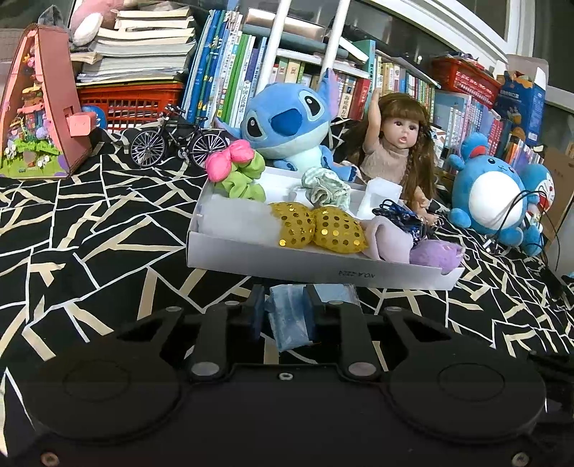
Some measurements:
Input: depth of the round blue plush near (492, 194)
Reply in plain English.
Output: The round blue plush near (492, 194) sits about 44.2 cm away.
Input: I want the one farther from the camera, the spot at pixel (125, 257) or the red crate near (129, 102). Reply in plain English.
Output: The red crate near (129, 102) lies farther out.
Input: The mint scrunchie near (325, 189) vs the blue plush alien near (287, 126): is the first one nearer the camera? (yes/no)
Output: yes
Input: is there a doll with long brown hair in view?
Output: Yes, a doll with long brown hair is sitting behind the box.
Input: What is the true 3D distance from the spot at pixel (457, 236) to the long-haired doll near (395, 147)? Reply in plain English.
Output: approx 20.8 cm
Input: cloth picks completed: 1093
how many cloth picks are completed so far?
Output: 1093 picks
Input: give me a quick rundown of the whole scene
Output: A black gripper is over a table with a black and cream line-patterned cover, with a light blue cloth at its fingertips. Behind that is an open white box of bundled cloths, with plush toys, a doll and a small two-wheeler model around it. Books and red baskets fill the background.
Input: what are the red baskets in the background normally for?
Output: They're normally used for storing or carrying loose items.
